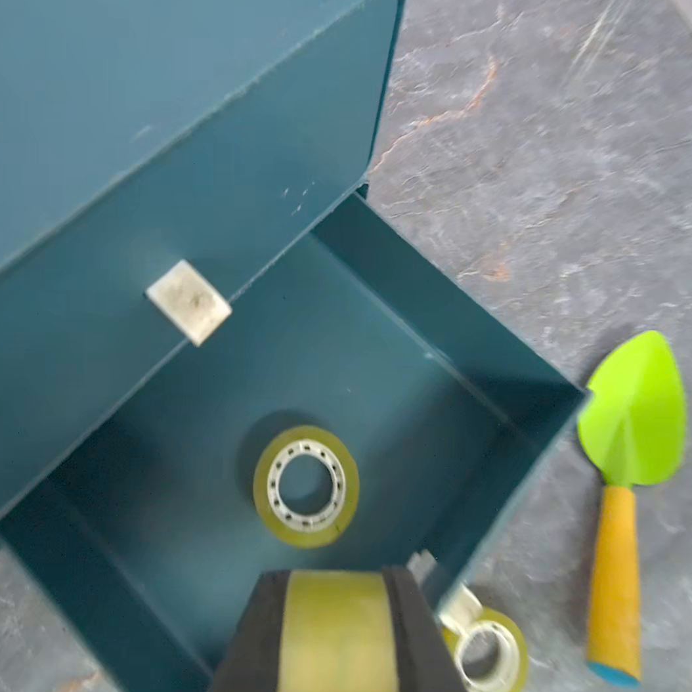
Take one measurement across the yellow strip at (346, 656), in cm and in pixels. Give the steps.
Actual size ≈ 1.6 cm
Opposite edges: (280, 656), (394, 656)
Size in pixels = 394 - 280 = 114 px
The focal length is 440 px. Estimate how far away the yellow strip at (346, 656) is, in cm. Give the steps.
Distance from the camera = focal length · actual size / size in pixels = 440 · 1.6 / 114 = 6.2 cm
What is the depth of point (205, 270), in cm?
13.4
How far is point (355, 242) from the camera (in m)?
0.222
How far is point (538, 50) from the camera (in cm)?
42.7
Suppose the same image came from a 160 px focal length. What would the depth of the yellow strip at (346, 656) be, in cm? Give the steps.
Distance from the camera = focal length · actual size / size in pixels = 160 · 1.6 / 114 = 2.2 cm
